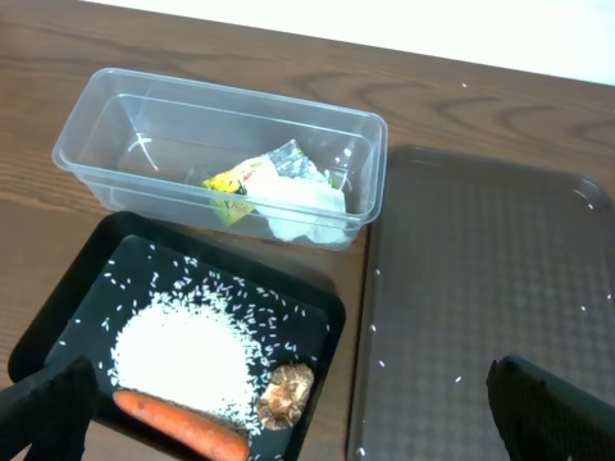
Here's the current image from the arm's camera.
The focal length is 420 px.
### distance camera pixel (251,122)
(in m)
0.474 m.

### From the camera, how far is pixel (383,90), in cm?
Looks like 59.3 cm.

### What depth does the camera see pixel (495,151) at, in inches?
Approximately 22.1 in.

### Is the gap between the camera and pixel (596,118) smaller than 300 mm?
No

